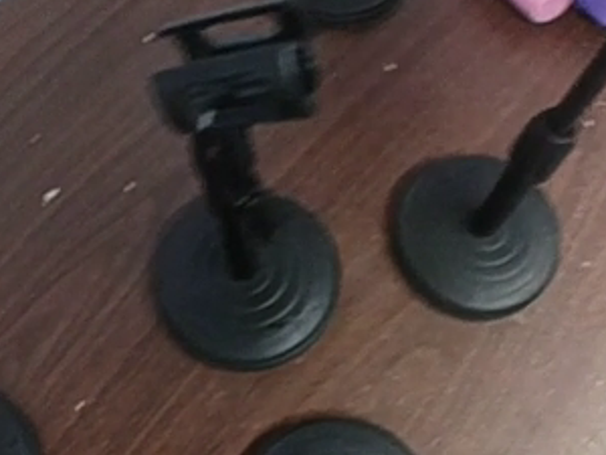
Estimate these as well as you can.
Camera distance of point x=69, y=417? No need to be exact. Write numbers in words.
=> Three hundred eighty-three millimetres
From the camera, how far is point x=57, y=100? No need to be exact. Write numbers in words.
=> Four hundred sixty-eight millimetres
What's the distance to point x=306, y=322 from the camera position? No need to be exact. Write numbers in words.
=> Three hundred ninety-three millimetres
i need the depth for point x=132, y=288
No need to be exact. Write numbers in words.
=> Four hundred fourteen millimetres
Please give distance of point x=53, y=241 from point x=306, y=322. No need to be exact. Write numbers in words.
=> One hundred seventy-five millimetres
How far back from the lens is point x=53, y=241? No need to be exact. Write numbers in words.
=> Four hundred twenty-six millimetres
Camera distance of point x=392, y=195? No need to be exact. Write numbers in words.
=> Four hundred thirty-nine millimetres
